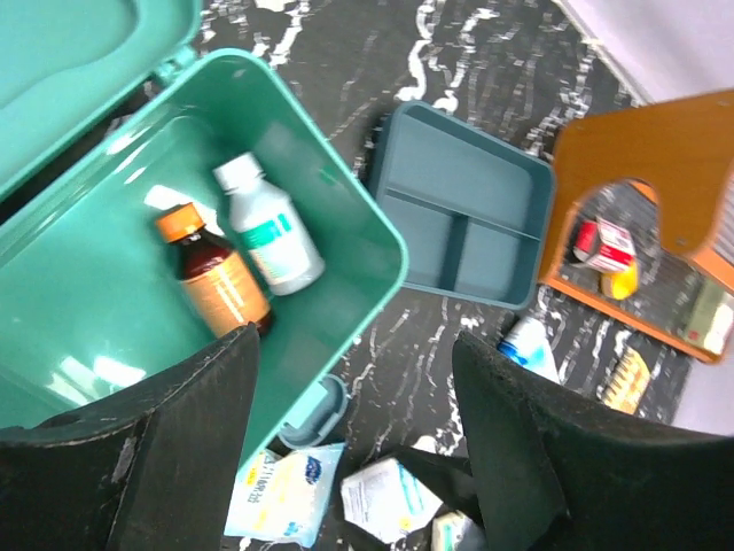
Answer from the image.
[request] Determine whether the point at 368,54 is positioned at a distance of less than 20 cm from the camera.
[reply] no
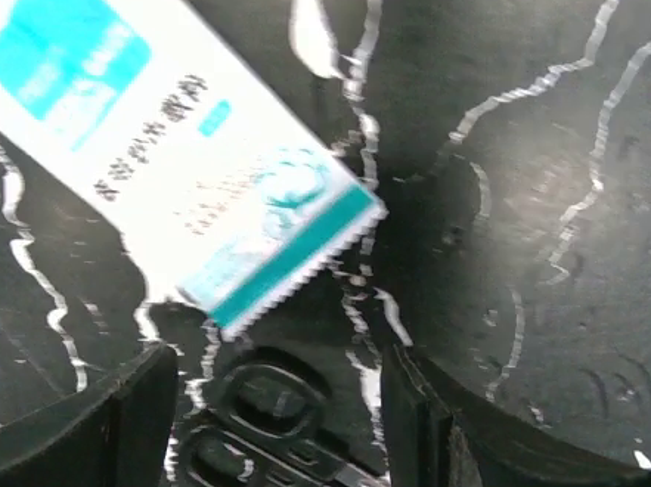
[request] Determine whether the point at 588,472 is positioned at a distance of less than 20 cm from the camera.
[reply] yes
